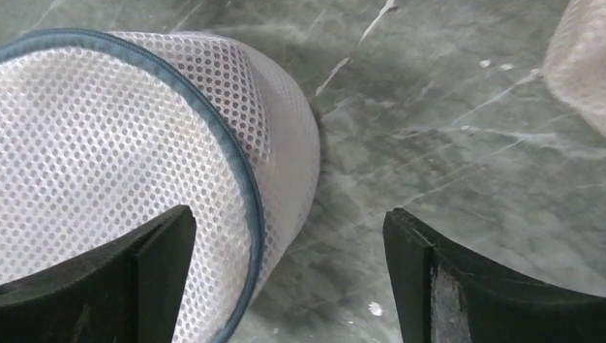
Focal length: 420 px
Query: What's the distance from my viewpoint to the spot at (440, 43)? In millimeters, please. Roughly is fine. Just the number.
Result: 232
Query: is the spot at (286, 281) behind the spot at (153, 265) depth-wise
(Y/N)
Result: Y.
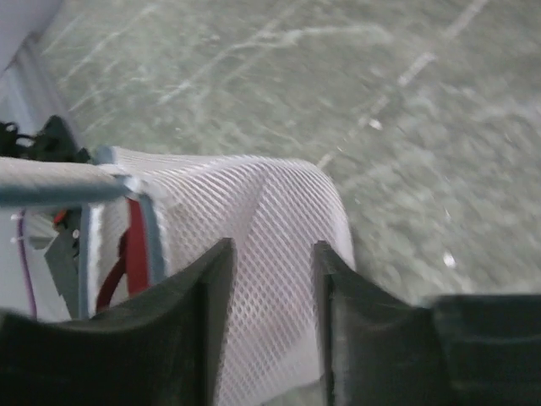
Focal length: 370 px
Query: What's the distance from my viewpoint to the spot at (495, 187)? In millimeters, please. Roughly is fine. Just the number.
Result: 227
Query: is the spot at (339, 334) behind the spot at (412, 231) depth-wise
(Y/N)
Result: N.
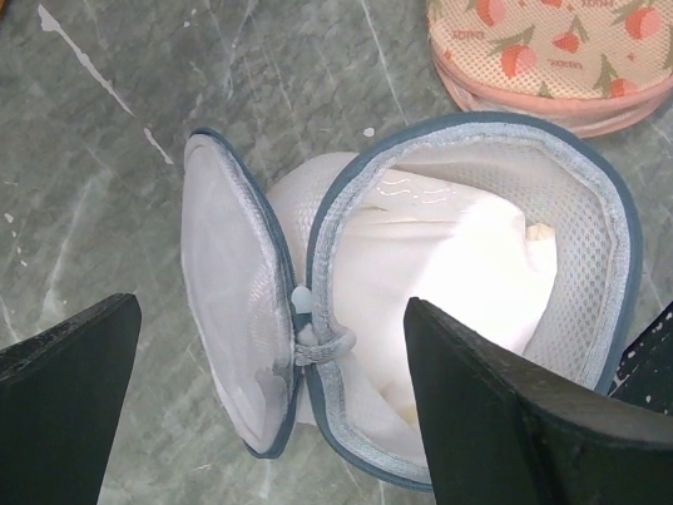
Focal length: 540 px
Query: What's the distance from my viewpoint to the spot at (473, 469)? In millimeters, please. Roughly is fine. Just the number.
Result: 98
Query: is the spot at (127, 182) behind the spot at (615, 194) depth-wise
(Y/N)
Result: Y.
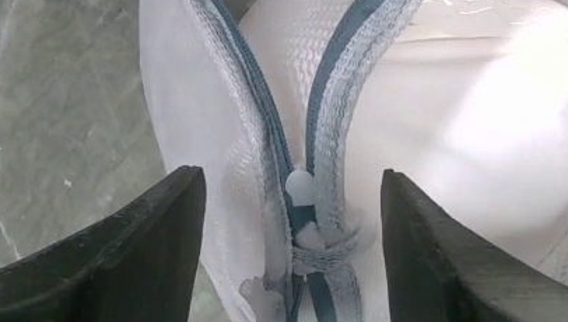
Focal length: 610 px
Query: What's the distance from my viewpoint to the spot at (185, 122)? In millimeters, please. Roughly is fine. Just the number.
Result: 182
Query: is the spot at (263, 240) behind the spot at (59, 42) depth-wise
(Y/N)
Result: N.
